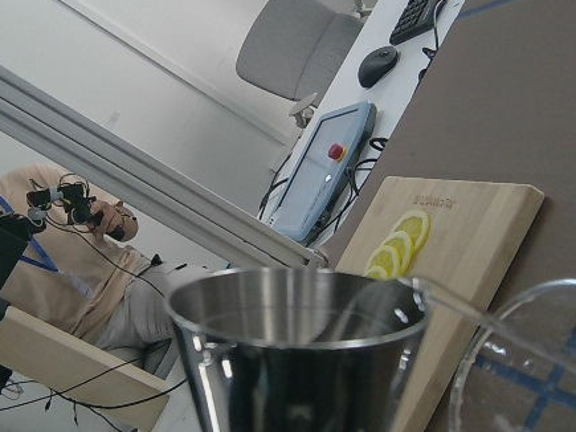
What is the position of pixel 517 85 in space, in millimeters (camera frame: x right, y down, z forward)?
(225, -129, 623)

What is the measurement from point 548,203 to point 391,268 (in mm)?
153

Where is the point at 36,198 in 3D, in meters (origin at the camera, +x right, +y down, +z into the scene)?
(-0.539, -0.038, 1.282)

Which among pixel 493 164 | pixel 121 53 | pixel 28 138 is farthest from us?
pixel 121 53

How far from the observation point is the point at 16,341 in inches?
49.05

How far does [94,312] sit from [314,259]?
116.2 centimetres

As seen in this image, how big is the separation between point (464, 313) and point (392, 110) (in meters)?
0.688

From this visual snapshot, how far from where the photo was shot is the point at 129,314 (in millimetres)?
1702

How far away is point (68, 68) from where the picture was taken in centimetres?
246.1

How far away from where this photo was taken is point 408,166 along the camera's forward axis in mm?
727

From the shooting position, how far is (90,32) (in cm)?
248.1

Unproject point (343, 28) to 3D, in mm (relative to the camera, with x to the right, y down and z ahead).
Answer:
(211, -713, 2336)

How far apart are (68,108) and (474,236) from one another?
43.7cm

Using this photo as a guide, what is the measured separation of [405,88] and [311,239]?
0.321 m

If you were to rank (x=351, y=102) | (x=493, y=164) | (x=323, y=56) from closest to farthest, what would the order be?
1. (x=493, y=164)
2. (x=351, y=102)
3. (x=323, y=56)

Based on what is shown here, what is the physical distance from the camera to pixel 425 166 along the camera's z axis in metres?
0.695

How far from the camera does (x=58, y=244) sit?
69.57 inches

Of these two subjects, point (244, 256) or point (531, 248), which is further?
point (244, 256)

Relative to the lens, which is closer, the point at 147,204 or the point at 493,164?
the point at 493,164

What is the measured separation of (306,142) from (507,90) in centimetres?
71.4

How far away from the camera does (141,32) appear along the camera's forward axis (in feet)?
8.369

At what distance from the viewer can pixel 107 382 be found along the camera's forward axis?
1306 millimetres

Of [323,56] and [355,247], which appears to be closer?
[355,247]
